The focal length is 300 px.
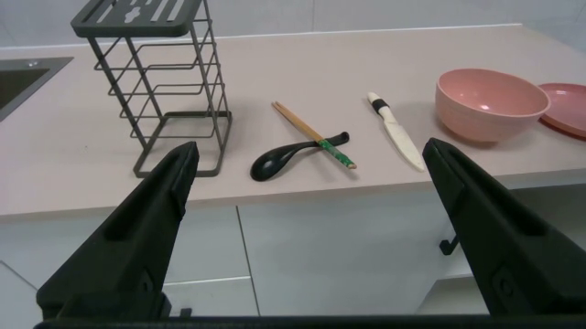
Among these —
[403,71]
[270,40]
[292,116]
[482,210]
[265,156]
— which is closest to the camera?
[482,210]

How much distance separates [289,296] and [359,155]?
349 mm

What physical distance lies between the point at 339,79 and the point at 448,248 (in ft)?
1.264

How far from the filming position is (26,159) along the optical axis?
0.447 m

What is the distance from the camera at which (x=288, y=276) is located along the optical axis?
1.826 ft

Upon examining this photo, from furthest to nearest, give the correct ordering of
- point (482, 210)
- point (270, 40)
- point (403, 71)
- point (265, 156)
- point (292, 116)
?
point (270, 40) > point (403, 71) > point (292, 116) > point (265, 156) > point (482, 210)

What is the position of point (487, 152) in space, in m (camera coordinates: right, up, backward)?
(0.288, 0.023, -0.442)

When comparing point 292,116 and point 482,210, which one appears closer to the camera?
point 482,210

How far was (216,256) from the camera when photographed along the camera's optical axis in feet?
1.599

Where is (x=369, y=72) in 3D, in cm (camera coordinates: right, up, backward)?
(16.6, 20.6, -65.2)

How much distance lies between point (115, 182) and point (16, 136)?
0.240 m

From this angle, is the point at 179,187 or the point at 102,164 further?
the point at 102,164

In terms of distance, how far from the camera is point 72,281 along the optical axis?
0.067m

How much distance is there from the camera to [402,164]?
422mm

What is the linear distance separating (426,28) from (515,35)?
0.238m

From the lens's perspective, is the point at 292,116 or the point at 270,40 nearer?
the point at 292,116

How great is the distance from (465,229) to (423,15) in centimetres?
92.6

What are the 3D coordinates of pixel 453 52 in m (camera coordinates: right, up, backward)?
(0.396, 0.283, -0.737)

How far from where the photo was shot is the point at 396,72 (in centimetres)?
65.1

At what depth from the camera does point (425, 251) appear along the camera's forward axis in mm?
546

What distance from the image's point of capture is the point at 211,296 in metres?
0.582

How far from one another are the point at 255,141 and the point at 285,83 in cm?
20.2

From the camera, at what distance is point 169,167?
10.8cm
